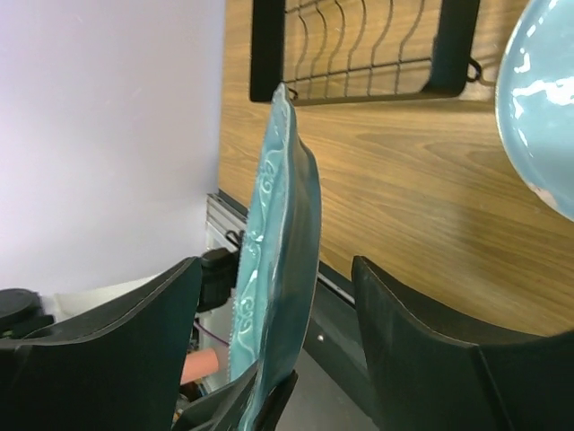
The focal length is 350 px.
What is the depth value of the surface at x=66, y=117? Estimated at 64.1 cm.
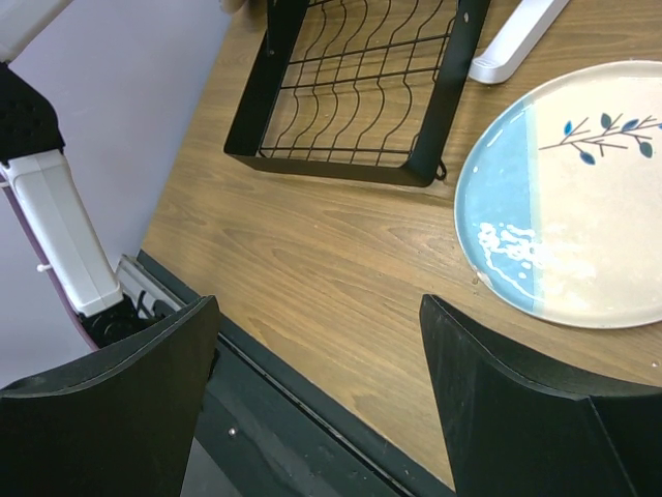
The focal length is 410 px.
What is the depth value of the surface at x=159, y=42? Estimated at 71.7 cm.
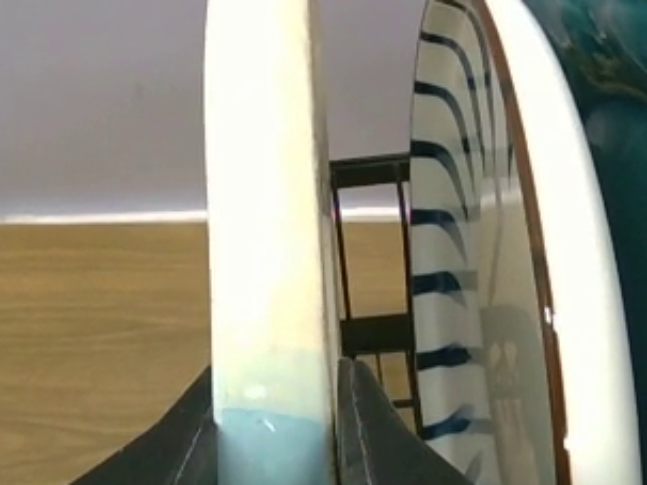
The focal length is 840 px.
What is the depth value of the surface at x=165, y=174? Estimated at 55.0 cm.
